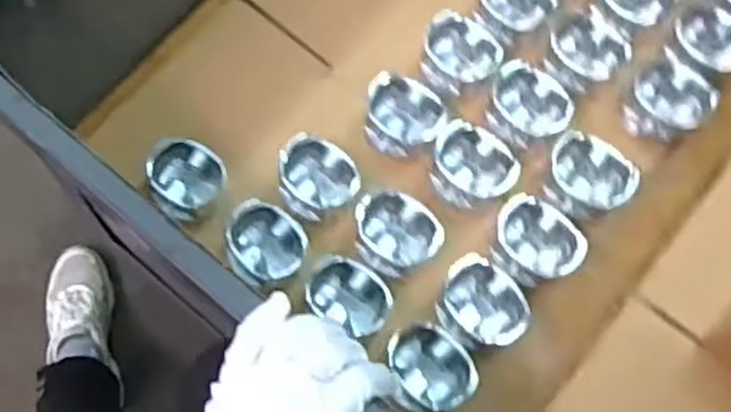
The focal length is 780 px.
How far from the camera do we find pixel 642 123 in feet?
2.644

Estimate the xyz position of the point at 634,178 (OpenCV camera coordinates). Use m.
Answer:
(0.243, -0.025, 0.762)

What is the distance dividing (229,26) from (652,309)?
49.7 cm

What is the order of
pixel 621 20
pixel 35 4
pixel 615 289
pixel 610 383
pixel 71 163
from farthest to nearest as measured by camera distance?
pixel 621 20, pixel 615 289, pixel 610 383, pixel 35 4, pixel 71 163

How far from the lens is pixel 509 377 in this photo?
71.8 centimetres

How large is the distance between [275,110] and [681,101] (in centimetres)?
39.9

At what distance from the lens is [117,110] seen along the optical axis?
78.9 cm

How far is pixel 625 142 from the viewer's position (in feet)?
2.684

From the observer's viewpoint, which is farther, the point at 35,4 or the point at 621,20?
the point at 621,20

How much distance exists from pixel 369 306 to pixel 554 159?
0.229 metres

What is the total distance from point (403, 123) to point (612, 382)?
0.294 meters

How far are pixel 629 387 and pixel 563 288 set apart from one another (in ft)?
0.358

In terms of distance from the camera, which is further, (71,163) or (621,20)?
(621,20)

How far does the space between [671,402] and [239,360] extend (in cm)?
40.0

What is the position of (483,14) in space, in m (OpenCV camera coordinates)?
(0.117, -0.197, 0.827)

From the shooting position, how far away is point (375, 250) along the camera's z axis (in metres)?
0.720

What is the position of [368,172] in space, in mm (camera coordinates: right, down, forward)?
(1, -34, 807)

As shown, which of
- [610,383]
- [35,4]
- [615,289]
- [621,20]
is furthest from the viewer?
[621,20]

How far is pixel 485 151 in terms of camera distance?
0.761 metres

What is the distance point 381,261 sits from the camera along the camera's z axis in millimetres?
726

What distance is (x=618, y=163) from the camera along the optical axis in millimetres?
768

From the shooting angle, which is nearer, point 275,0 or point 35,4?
point 35,4

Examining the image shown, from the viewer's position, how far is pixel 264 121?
81.2 centimetres
